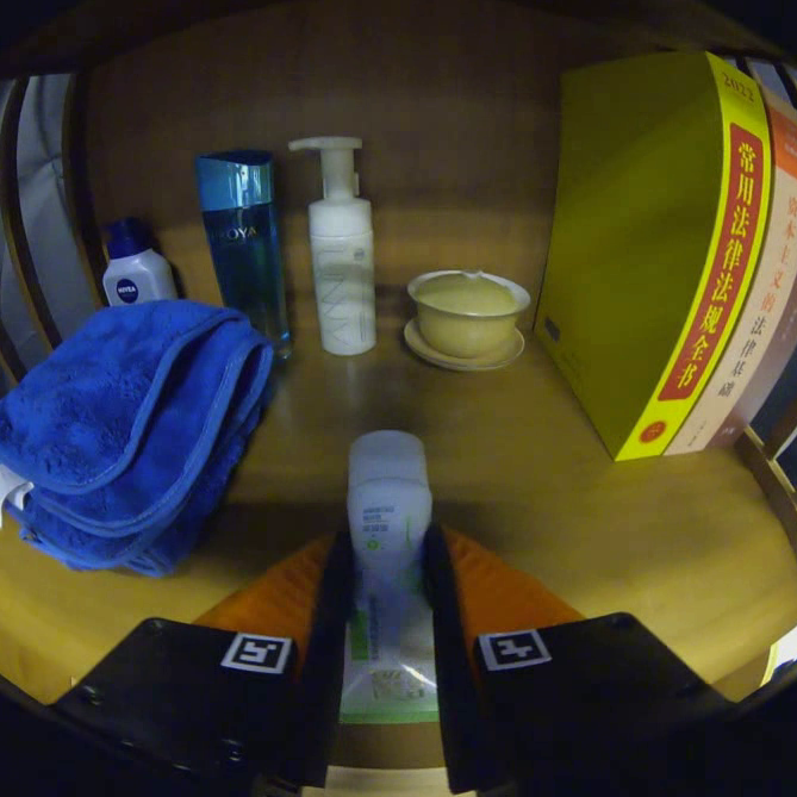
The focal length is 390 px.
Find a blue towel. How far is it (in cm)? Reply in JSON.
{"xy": [124, 421], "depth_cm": 14.3}
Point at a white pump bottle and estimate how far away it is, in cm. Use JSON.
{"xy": [341, 212], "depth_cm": 23.2}
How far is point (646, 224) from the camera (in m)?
0.152
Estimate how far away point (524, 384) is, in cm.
26.5
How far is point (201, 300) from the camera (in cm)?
31.8
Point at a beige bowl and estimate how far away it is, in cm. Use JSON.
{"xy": [473, 302], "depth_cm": 25.2}
